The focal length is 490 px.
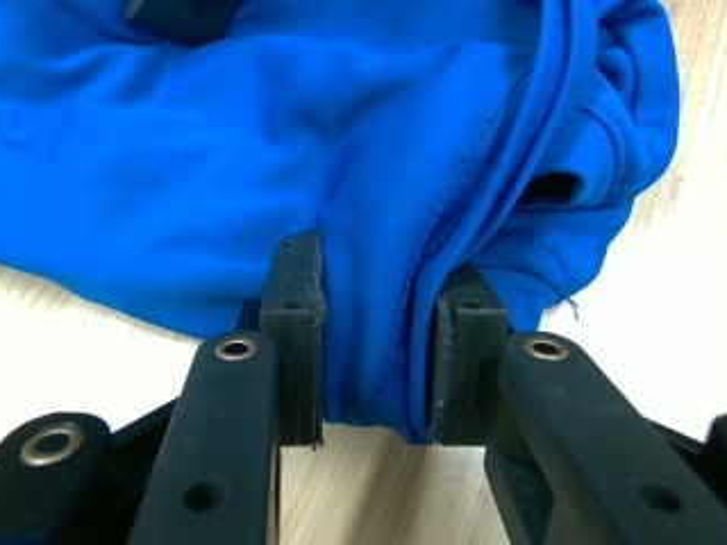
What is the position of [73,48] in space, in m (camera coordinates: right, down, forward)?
(-0.073, -0.056, 0.118)

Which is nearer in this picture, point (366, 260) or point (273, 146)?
point (366, 260)

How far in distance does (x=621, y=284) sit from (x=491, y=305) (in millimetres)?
52

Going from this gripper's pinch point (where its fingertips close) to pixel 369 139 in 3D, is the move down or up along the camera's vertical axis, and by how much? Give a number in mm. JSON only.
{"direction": "up", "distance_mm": 28}

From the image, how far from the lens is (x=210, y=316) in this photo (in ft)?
0.313

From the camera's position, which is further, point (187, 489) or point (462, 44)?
point (462, 44)

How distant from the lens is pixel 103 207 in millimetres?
98

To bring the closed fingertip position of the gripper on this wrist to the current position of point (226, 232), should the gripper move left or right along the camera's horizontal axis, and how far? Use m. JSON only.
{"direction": "left", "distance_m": 0.029}

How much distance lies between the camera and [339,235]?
9.5cm

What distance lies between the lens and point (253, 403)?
6.2 cm

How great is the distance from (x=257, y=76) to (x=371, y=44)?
0.027 metres

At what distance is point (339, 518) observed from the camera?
0.097m

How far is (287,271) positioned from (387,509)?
2.05 inches

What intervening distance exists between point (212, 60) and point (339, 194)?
2.03 inches

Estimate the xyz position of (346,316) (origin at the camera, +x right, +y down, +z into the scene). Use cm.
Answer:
(-0.3, 0.8, 8.8)

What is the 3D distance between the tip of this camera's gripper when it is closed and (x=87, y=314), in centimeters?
6.9

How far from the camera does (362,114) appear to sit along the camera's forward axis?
0.334 feet

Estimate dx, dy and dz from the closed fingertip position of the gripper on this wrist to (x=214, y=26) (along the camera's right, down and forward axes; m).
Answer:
(-0.039, -0.064, 0.010)

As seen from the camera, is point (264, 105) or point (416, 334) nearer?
point (416, 334)

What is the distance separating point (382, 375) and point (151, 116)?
0.263ft

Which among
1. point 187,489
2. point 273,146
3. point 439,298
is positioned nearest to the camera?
point 187,489

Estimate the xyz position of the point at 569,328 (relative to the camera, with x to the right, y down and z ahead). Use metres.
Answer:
(0.040, 0.011, 0.101)

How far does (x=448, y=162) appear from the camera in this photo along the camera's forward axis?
0.277 feet

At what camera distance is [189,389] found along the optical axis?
0.209 ft

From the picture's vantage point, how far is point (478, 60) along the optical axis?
0.298 feet

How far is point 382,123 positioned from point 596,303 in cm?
6.0

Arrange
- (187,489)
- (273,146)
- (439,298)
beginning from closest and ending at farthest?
(187,489) → (439,298) → (273,146)
